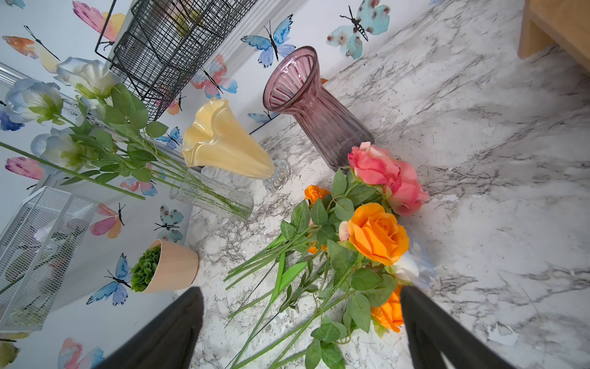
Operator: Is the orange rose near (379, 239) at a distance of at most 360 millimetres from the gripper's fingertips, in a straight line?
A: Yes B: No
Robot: A
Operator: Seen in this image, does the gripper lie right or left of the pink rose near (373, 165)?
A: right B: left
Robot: B
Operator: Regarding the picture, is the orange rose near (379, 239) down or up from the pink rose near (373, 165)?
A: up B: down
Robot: B
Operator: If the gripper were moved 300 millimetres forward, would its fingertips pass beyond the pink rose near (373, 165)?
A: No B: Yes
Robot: B
